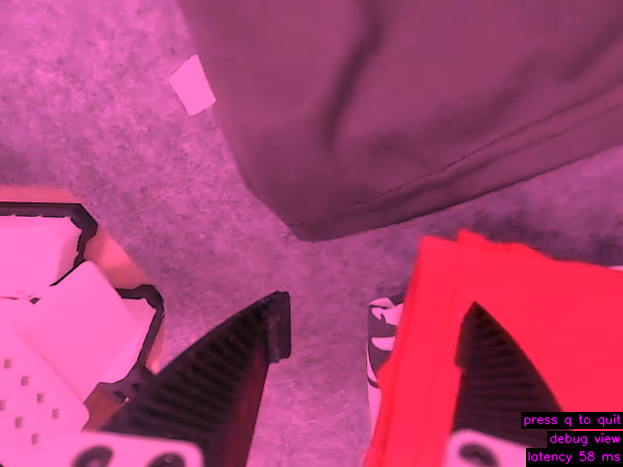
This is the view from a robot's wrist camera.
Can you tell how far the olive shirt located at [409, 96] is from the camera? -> 6 inches
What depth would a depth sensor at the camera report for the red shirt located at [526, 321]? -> 5 inches
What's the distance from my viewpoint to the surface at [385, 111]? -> 7 inches
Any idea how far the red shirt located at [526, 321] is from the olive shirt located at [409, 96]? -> 3 inches
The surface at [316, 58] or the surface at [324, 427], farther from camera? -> The surface at [324, 427]
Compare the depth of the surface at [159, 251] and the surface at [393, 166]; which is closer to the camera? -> The surface at [393, 166]
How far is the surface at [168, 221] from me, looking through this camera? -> 8 inches
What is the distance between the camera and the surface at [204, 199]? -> 8 inches
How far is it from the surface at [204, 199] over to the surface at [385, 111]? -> 4 inches
